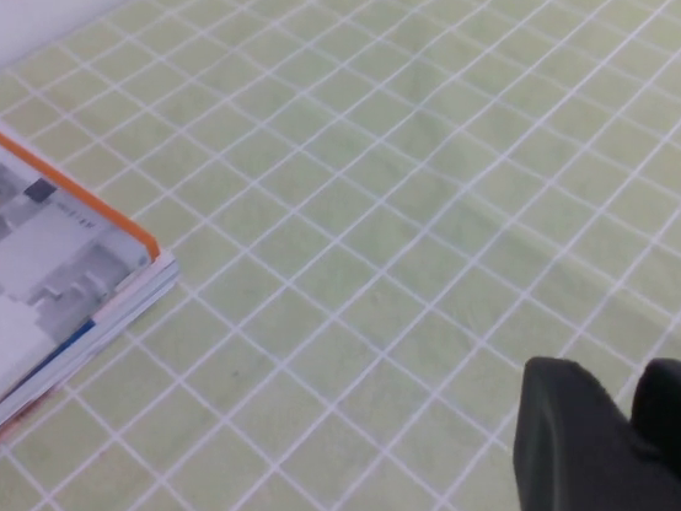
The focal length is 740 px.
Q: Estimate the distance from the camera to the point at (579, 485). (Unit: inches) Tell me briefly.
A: Depth: 2.3 inches.
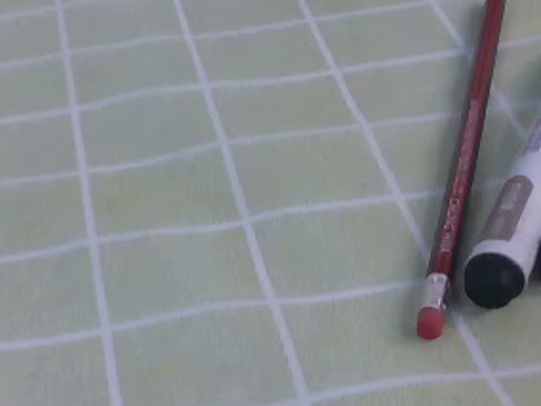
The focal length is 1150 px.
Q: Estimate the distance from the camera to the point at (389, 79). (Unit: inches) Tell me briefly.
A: Depth: 16.6 inches.
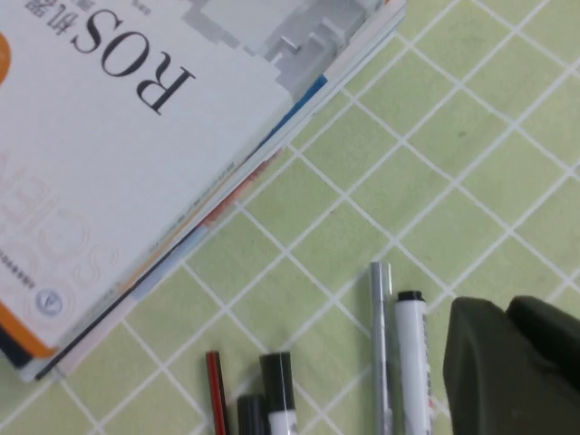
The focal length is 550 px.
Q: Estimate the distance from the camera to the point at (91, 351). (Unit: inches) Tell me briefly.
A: Depth: 12.5 inches.
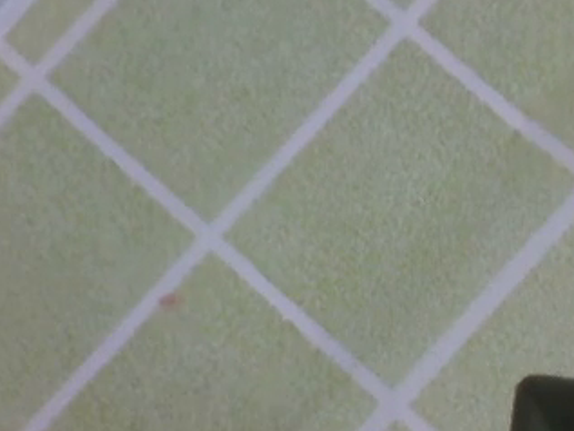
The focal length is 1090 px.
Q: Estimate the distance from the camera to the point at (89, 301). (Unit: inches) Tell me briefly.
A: Depth: 6.9 inches.
